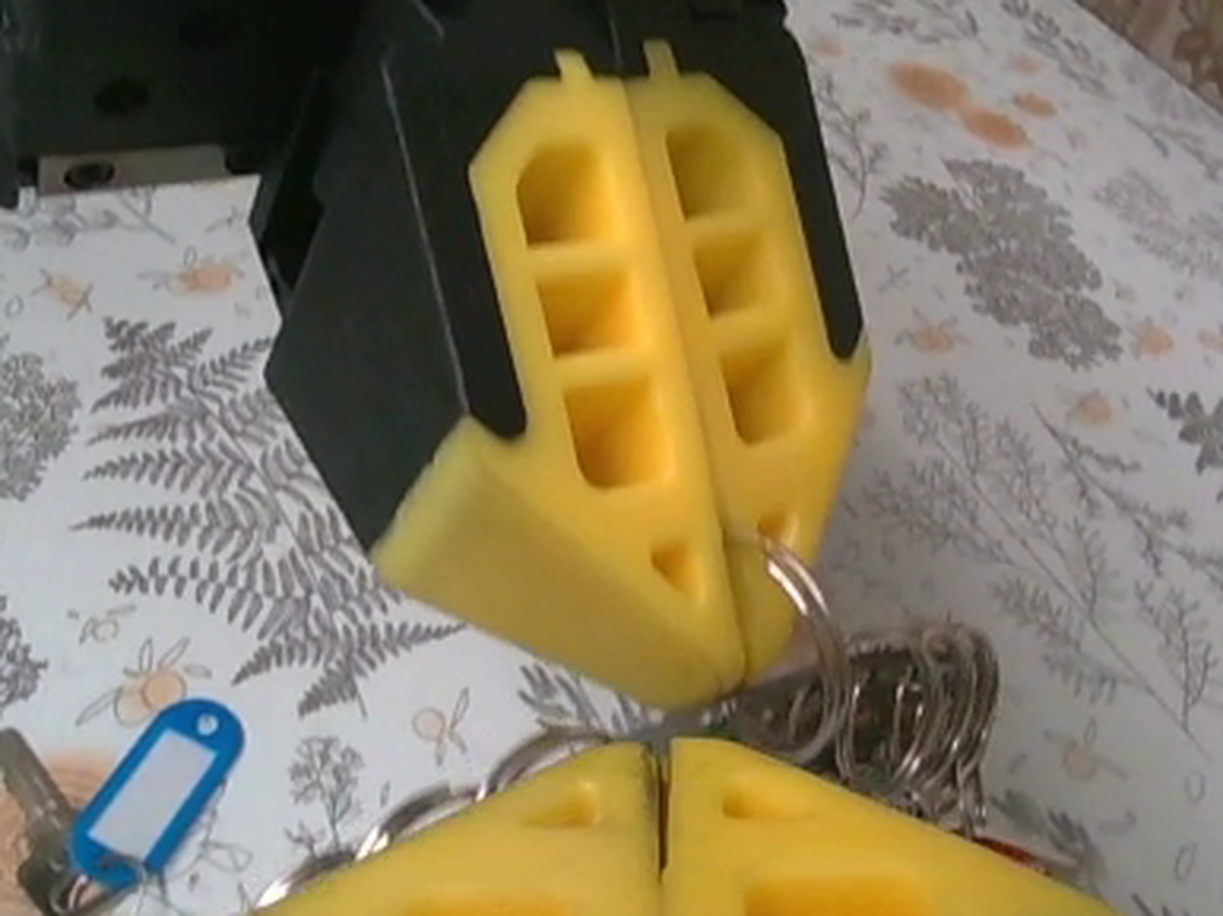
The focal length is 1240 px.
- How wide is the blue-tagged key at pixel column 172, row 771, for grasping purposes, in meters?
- 0.023 m
